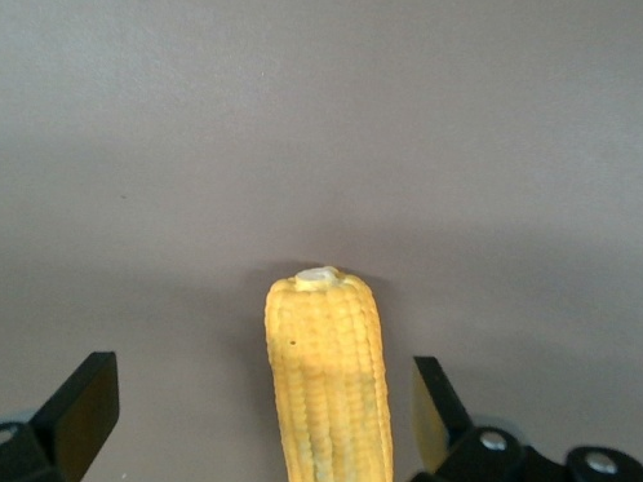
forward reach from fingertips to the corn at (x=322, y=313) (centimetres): 4
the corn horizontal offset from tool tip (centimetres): 2 right
